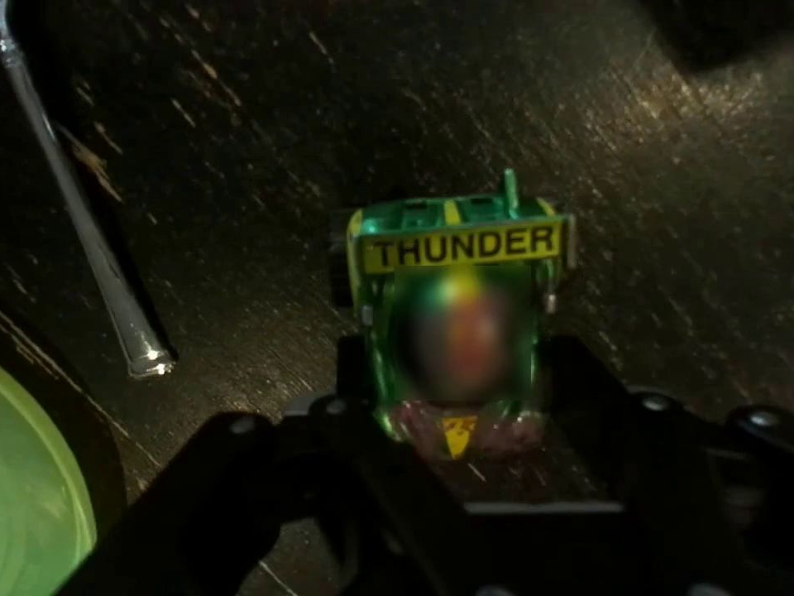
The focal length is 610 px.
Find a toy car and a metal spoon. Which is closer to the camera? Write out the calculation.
Toy car: at (451, 266), depth ≈ 14.4 cm
Metal spoon: at (150, 358), depth ≈ 22.1 cm
Comparison: 14.4 < 22.1
Closer: toy car
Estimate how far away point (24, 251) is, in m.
0.215
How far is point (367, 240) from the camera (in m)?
0.143
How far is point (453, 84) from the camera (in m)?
0.194
